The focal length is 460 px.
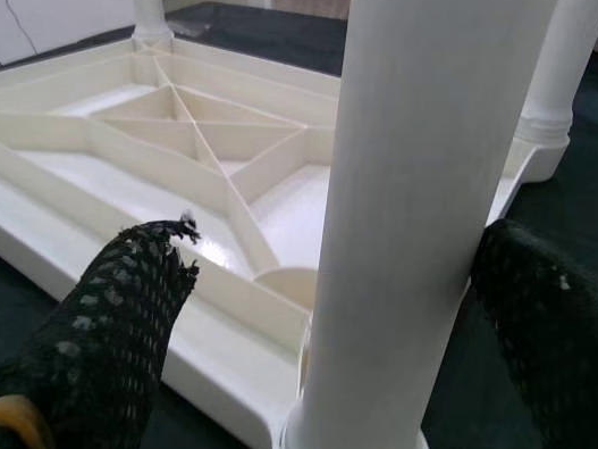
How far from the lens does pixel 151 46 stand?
49.2 centimetres

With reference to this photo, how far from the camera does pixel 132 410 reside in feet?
0.215

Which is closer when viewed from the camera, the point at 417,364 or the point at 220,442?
the point at 417,364

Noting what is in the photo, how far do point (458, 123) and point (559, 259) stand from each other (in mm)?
29

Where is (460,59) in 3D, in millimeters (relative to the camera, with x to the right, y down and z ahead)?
(25, -25, 70)

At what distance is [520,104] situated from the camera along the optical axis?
80 mm

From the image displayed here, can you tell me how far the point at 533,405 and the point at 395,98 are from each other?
5.4cm

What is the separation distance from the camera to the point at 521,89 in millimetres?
78

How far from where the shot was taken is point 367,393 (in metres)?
0.106

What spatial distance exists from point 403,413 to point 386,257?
0.044 metres

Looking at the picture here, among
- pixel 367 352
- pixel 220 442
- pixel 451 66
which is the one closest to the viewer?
pixel 451 66

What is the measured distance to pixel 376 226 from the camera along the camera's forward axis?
8.6cm

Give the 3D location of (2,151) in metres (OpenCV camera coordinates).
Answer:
(-0.191, -0.047, 0.289)

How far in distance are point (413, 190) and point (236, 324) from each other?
5.64 inches

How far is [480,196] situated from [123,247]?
0.066 metres

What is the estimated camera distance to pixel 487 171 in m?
0.083

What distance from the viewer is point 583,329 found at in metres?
0.069

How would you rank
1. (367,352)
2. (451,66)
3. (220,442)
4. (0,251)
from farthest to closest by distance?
(0,251) > (220,442) > (367,352) > (451,66)

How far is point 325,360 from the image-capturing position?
109mm

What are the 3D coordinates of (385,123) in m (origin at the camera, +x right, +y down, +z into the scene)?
(0.015, -0.017, 0.078)

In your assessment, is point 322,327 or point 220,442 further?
point 220,442
